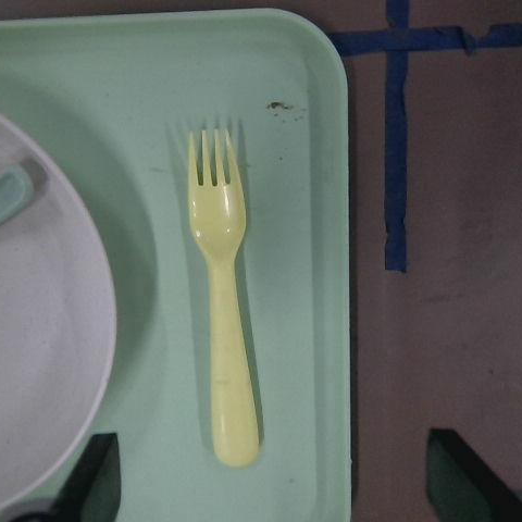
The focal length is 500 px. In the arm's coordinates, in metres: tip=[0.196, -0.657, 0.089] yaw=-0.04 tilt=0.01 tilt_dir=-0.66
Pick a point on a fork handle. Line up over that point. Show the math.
Fork handle: at (234, 419)
Going straight down, the gripper lands at: (256, 365)
Error right in the picture ~ -0.011 m
Error up in the picture ~ -0.025 m
Picture right, in the arm's axes = (cos(yaw), sin(yaw)) = (cos(-0.04), sin(-0.04)) = (0.999, -0.040)
Picture up, in the arm's axes = (-sin(yaw), cos(yaw)) = (0.040, 0.999)
Move = error right * picture right + error up * picture up = -0.011 * (0.999, -0.040) + (-0.025) * (0.040, 0.999) = (-0.012, -0.025) m
New position = tip + move = (0.196, -0.657) + (-0.012, -0.025) = (0.184, -0.682) m
Length of the move = sqrt((-0.012)**2 + (-0.025)**2) = 0.028 m
Lined up before the move (within 0.02 m)? 0.028 >= 0.02, so no
